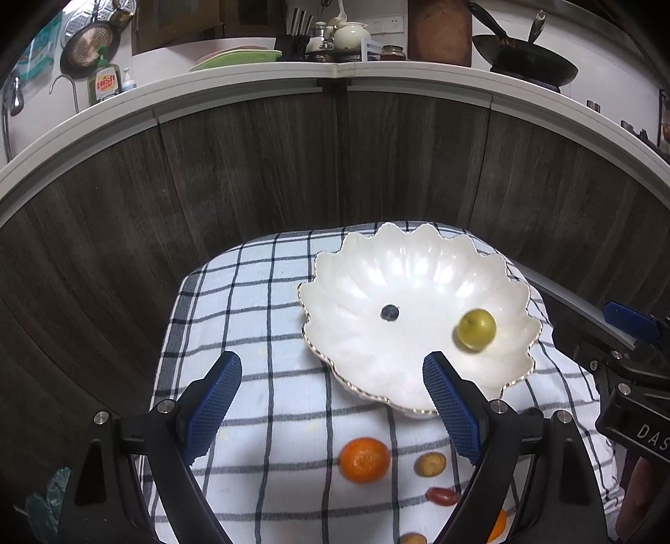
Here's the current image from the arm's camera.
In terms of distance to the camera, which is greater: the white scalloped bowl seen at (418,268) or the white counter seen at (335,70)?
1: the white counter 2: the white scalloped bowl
1
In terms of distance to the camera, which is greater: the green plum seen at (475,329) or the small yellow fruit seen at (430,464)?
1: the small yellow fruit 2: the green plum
2
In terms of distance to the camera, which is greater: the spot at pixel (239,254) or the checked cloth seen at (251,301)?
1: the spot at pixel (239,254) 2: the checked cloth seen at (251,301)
1
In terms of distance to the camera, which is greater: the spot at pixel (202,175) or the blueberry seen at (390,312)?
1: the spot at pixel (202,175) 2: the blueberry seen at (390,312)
1
